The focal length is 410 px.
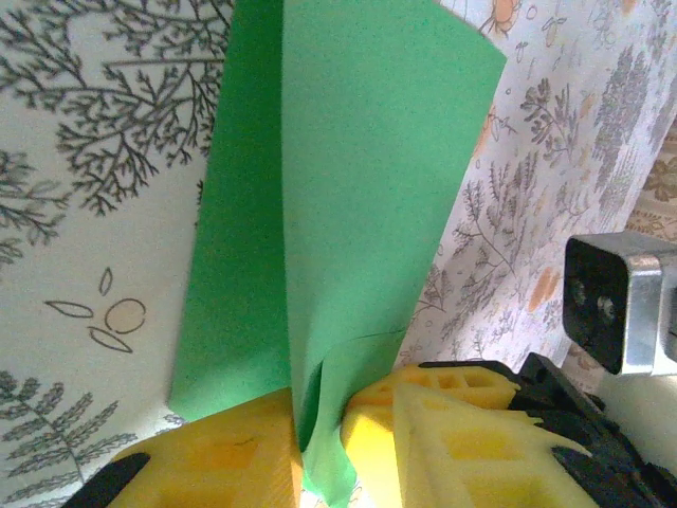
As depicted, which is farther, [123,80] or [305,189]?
[305,189]

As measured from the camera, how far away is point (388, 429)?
0.132 metres

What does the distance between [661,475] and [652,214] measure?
620mm

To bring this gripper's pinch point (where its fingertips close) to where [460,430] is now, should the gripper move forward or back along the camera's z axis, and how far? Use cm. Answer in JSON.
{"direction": "back", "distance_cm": 2.3}

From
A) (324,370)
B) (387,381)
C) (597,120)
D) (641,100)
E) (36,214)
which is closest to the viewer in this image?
(36,214)

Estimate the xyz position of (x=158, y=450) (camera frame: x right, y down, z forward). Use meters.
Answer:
(-0.030, 0.031, 0.066)

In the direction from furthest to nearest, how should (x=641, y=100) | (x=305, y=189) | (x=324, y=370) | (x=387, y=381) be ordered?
1. (x=641, y=100)
2. (x=387, y=381)
3. (x=324, y=370)
4. (x=305, y=189)

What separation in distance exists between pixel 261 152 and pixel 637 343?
124 millimetres

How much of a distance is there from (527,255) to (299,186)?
0.209 metres

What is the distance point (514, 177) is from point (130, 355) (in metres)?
0.180

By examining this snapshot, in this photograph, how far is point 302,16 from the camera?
8.1 centimetres

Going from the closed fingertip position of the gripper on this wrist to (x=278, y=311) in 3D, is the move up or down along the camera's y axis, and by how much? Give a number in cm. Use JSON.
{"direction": "up", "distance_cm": 2.0}

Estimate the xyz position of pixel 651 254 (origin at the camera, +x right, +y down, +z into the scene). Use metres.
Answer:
(0.093, 0.000, 0.123)

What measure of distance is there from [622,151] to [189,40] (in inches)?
16.50

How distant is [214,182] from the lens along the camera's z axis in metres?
0.080

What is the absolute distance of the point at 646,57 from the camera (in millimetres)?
311

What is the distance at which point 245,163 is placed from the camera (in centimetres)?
8.3

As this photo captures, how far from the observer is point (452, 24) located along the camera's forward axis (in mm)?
117

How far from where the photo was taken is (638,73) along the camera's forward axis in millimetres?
309

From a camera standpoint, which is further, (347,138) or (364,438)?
(364,438)

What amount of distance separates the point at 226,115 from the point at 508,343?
0.292 m

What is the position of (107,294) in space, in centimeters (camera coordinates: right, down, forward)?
(-4.2, 0.7, 7.2)

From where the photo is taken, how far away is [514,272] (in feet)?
0.835

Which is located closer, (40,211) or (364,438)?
(40,211)

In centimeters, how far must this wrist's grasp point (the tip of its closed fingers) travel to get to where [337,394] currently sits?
4.7

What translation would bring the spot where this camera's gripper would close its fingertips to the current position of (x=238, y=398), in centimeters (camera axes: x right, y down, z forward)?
(-2.8, 0.3, 1.2)

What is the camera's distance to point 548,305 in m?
0.374
